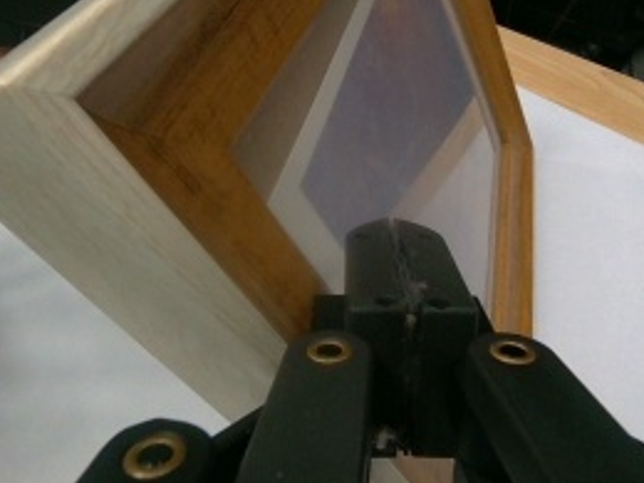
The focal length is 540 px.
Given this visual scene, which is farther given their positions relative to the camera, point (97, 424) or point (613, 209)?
point (613, 209)

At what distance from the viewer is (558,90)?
0.409 metres

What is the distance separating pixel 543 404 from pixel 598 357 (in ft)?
0.647

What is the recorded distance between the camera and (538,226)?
28.8cm

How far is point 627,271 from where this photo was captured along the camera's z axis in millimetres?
262

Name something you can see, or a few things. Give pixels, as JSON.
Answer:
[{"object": "glass", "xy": [395, 120]}]

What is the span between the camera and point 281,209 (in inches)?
3.83

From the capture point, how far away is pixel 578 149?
33.0 cm

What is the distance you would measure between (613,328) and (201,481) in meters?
0.234

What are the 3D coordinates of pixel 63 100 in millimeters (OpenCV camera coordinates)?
(-30, -16, 63)

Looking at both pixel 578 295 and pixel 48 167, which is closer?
pixel 48 167

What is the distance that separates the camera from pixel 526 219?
0.920 ft

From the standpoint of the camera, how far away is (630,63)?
4.859 ft

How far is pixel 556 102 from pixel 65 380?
370 mm

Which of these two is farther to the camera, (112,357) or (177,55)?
(112,357)

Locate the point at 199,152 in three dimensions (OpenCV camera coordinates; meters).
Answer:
(-0.019, -0.014, 0.082)

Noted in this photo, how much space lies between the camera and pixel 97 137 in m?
0.066
